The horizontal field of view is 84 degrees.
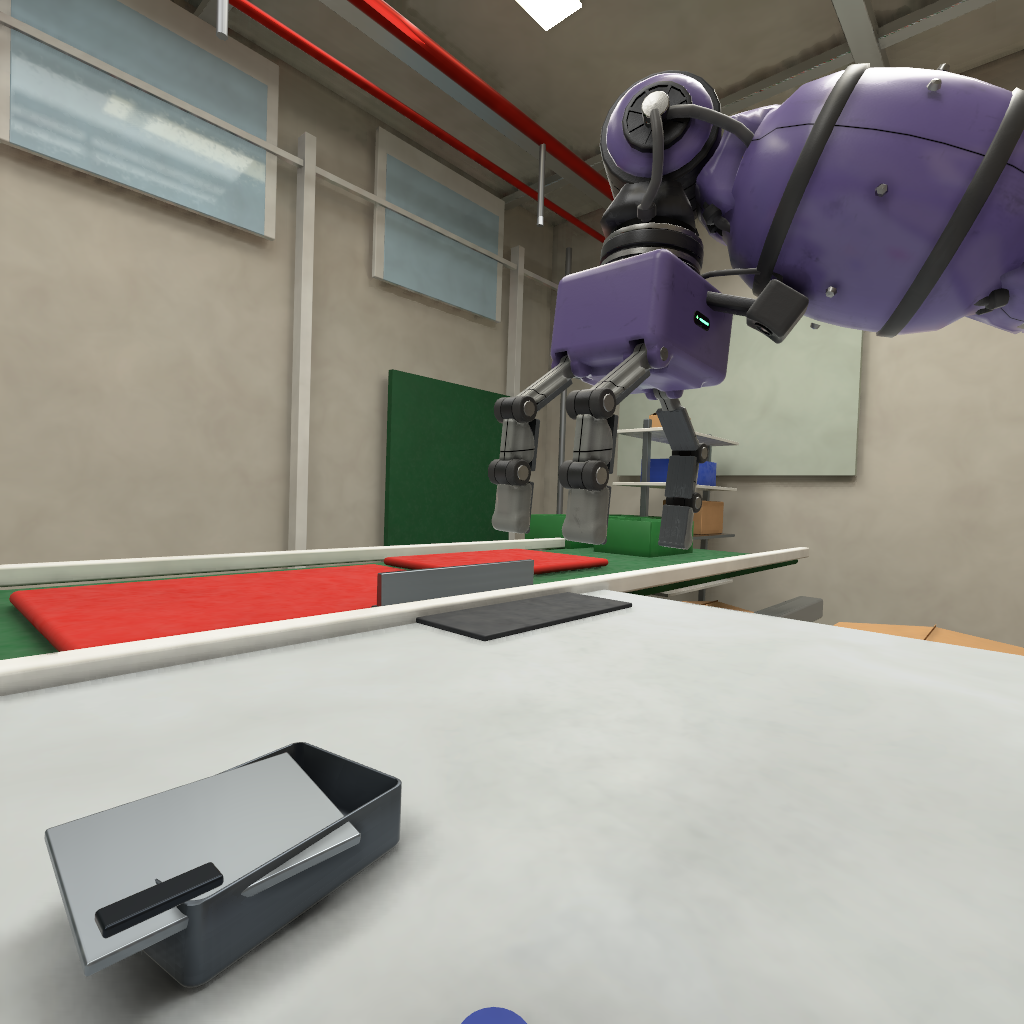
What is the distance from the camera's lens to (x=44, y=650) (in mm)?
1034

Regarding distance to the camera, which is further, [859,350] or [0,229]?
[859,350]

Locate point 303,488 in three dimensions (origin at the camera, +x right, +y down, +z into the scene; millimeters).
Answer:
(-1590, -179, 4321)

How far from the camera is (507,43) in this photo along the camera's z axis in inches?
158.46

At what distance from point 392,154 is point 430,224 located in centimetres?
60.7

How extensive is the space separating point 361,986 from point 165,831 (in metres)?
0.157

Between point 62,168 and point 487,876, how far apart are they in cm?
454.0

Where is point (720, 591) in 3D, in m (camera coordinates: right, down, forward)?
(1.963, 0.749, 5.335)

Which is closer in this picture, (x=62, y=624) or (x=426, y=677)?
(x=426, y=677)

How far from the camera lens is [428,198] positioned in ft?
16.879

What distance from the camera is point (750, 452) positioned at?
507.6cm

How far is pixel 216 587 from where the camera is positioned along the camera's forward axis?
151.9cm

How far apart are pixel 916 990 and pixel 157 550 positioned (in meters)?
4.320

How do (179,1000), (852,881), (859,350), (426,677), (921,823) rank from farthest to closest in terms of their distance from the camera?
(859,350)
(426,677)
(921,823)
(852,881)
(179,1000)

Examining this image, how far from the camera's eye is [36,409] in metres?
3.289

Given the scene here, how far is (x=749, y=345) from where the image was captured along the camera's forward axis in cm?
508.6

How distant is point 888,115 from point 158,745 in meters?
0.783

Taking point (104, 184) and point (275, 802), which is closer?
point (275, 802)

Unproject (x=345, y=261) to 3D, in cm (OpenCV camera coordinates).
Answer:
(-138.5, -208.3, 471.1)

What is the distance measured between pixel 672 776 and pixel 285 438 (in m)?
4.357

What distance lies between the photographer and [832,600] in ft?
15.428

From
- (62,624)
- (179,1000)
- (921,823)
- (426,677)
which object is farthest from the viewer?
(62,624)

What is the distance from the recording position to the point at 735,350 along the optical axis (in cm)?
517.0
